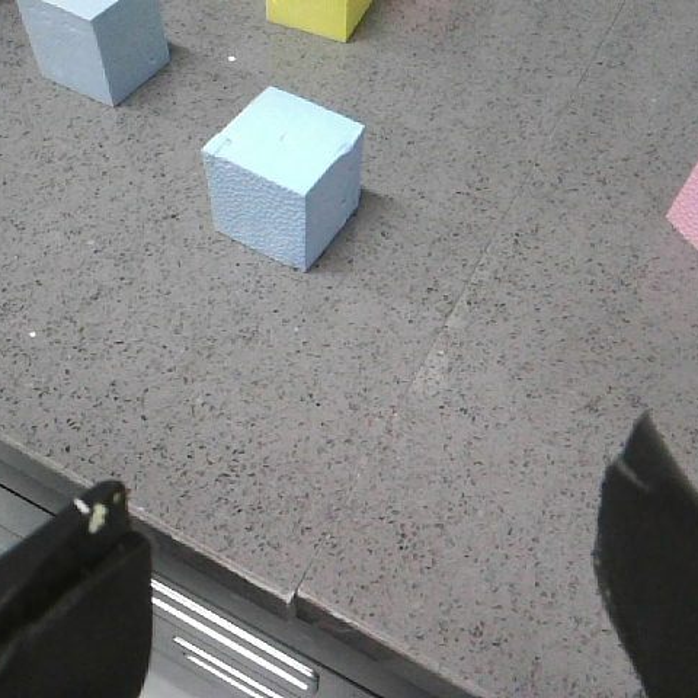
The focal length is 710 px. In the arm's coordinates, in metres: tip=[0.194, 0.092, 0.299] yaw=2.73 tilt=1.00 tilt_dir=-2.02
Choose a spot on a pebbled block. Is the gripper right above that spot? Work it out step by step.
Pebbled block: pixel (284, 176)
Going straight down, the gripper lands: below the image
Error right in the image ~ -0.030 m
Error up in the image ~ 0.225 m
Image right, in the arm's axes = (cos(yaw), sin(yaw)) = (cos(2.73), sin(2.73)) = (-0.916, 0.400)
Image up, in the arm's axes = (-sin(yaw), cos(yaw)) = (-0.400, -0.916)
Move = error right * image right + error up * image up = -0.030 * (-0.916, 0.400) + 0.225 * (-0.400, -0.916) = (-0.063, -0.218) m
Goal = tip + move = (0.194, 0.092) + (-0.063, -0.218) = (0.131, -0.126) m
Length of the move = sqrt((-0.063)**2 + (-0.218)**2) = 0.227 m
Lined up (within 0.02 m)? 0.227 >= 0.02, so no
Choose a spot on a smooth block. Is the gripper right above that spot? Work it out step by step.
Smooth block: pixel (96, 44)
Going straight down, the gripper lands: below the image
Error right in the image ~ -0.145 m
Error up in the image ~ 0.345 m
Image right, in the arm's axes = (cos(yaw), sin(yaw)) = (cos(2.73), sin(2.73)) = (-0.916, 0.400)
Image up, in the arm's axes = (-sin(yaw), cos(yaw)) = (-0.400, -0.916)
Move = error right * image right + error up * image up = -0.145 * (-0.916, 0.400) + 0.345 * (-0.400, -0.916) = (-0.005, -0.374) m
Goal = tip + move = (0.194, 0.092) + (-0.005, -0.374) = (0.189, -0.282) m
Length of the move = sqrt((-0.005)**2 + (-0.374)**2) = 0.374 m
Lined up (within 0.02 m)? 0.374 >= 0.02, so no
